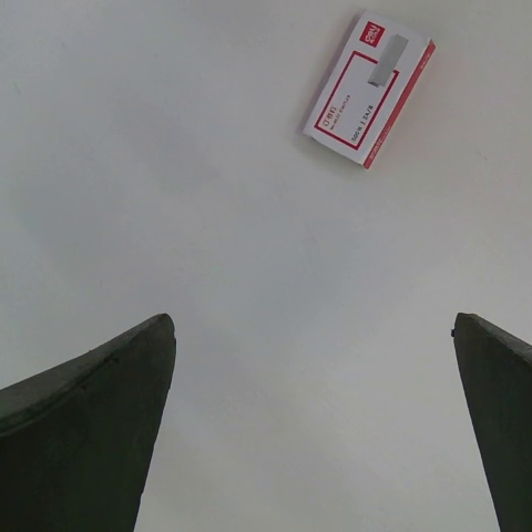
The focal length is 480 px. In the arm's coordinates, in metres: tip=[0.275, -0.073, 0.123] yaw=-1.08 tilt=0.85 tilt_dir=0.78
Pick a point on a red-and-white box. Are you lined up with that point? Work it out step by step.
Red-and-white box: at (368, 89)
Going straight down, the gripper lands at: (382, 286)
Gap right in the image ≈ -0.006 m
Gap up in the image ≈ 0.102 m
Image right, in the arm's axes = (cos(yaw), sin(yaw)) = (cos(-1.08), sin(-1.08)) = (0.471, -0.882)
Image up, in the arm's axes = (-sin(yaw), cos(yaw)) = (0.882, 0.471)
Move = gap right × image right + gap up × image up = -0.006 × (0.471, -0.882) + 0.102 × (0.882, 0.471) = (0.087, 0.053) m
New position = tip + move = (0.275, -0.073) + (0.087, 0.053) = (0.362, -0.020) m
Distance to move = √(0.087² + 0.053²) = 0.102 m
Lined up (within 0.02 m)? 0.102 ≥ 0.02, so no
